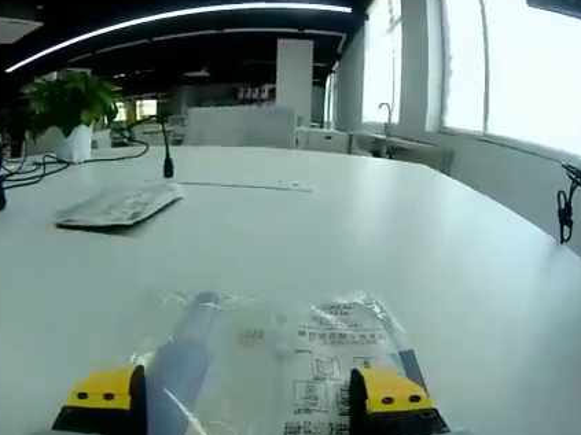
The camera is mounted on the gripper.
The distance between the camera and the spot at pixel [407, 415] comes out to 6.7 centimetres.
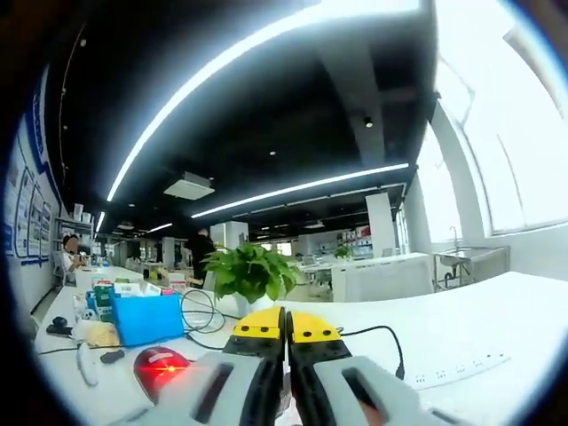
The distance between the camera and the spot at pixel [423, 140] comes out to 255.2 centimetres.
